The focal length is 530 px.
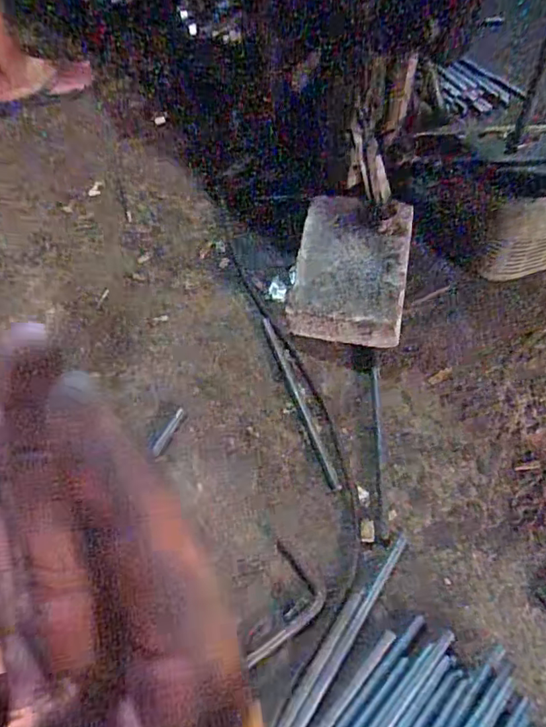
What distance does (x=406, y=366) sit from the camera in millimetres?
921

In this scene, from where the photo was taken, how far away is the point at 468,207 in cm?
97.6

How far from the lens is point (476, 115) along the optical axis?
917mm

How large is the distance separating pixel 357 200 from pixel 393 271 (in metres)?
0.204

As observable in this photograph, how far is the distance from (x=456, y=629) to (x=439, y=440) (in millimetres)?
289

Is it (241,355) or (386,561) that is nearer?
(386,561)

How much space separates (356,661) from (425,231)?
0.751m

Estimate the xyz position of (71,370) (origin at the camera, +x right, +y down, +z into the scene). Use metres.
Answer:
(-0.344, 0.013, 0.946)

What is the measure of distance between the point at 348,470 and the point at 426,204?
531mm

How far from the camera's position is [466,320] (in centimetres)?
97.3

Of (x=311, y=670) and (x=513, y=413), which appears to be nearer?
(x=311, y=670)

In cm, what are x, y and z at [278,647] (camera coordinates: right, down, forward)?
(0.8, 38.0, 69.1)

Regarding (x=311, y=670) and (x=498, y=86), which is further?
(x=498, y=86)

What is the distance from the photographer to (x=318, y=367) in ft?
3.022

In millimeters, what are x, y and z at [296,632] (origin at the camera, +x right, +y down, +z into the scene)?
(33, 365, 700)

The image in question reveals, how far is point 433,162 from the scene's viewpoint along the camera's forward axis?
3.188 feet

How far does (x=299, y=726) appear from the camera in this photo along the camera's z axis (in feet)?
2.050

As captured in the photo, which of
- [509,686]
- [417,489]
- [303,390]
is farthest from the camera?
[303,390]

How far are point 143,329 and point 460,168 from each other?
647 mm

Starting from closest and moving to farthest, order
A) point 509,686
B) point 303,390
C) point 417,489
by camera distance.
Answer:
1. point 509,686
2. point 417,489
3. point 303,390

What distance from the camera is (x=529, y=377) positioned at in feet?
3.003

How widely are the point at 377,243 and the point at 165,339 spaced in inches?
16.28

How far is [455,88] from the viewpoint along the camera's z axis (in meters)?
0.883
